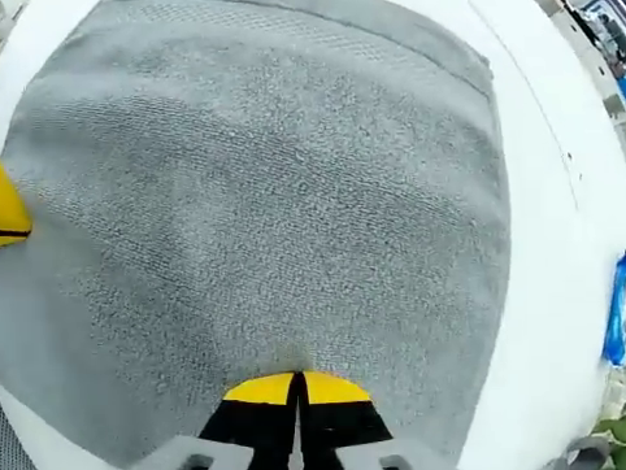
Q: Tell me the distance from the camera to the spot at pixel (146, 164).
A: approximately 10.1cm
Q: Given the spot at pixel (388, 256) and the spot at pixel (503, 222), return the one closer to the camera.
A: the spot at pixel (388, 256)
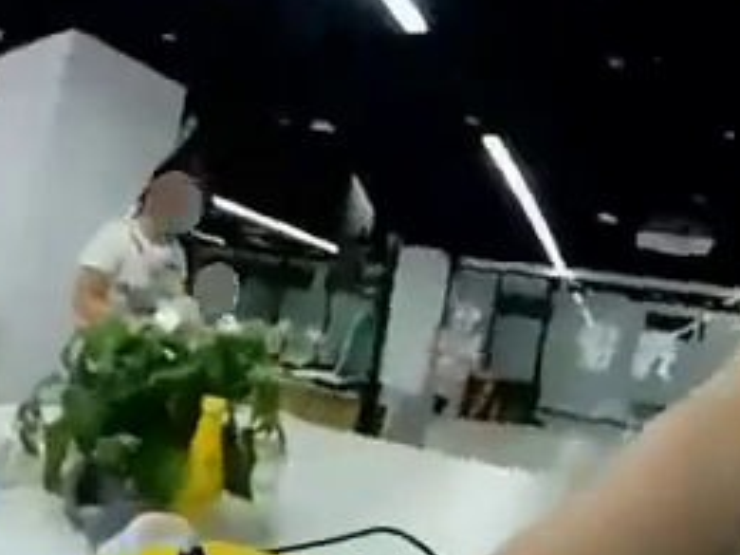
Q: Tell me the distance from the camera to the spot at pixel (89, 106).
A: approximately 329.8cm
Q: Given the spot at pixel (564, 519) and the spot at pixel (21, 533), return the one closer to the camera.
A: the spot at pixel (564, 519)
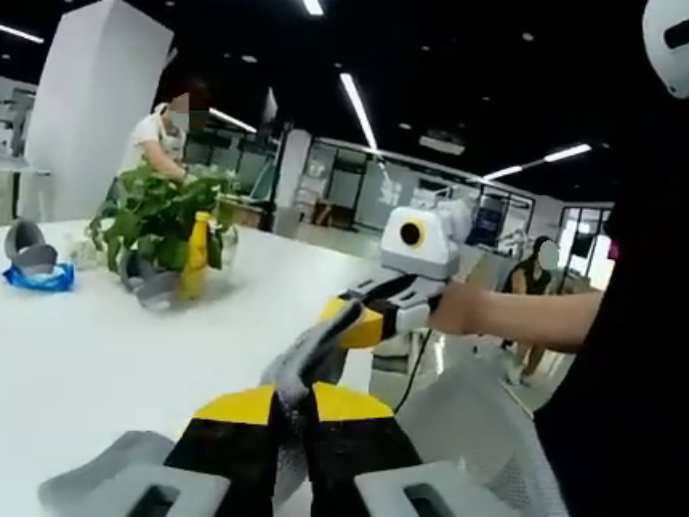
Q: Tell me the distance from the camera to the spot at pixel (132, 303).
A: approximately 62.7cm
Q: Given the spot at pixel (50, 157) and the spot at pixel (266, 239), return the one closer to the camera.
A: the spot at pixel (266, 239)
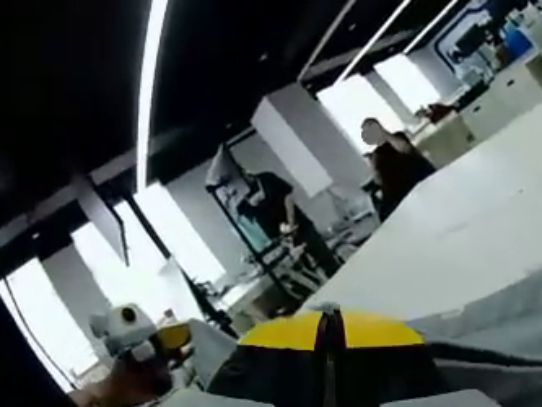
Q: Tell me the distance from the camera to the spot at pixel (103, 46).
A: approximately 239.9cm
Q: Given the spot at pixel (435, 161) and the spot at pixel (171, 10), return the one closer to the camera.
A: the spot at pixel (171, 10)
